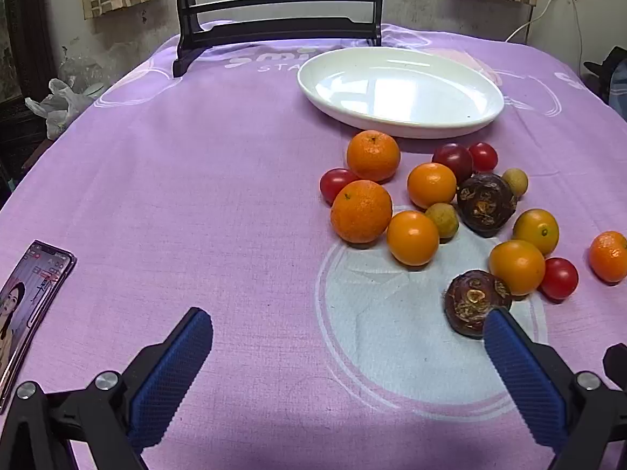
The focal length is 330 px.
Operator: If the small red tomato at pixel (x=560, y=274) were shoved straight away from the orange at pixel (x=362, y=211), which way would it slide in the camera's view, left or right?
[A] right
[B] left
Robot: A
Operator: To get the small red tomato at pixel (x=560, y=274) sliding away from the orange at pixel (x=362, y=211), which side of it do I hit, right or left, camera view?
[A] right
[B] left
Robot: B
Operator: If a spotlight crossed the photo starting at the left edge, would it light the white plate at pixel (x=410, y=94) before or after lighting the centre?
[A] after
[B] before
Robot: A
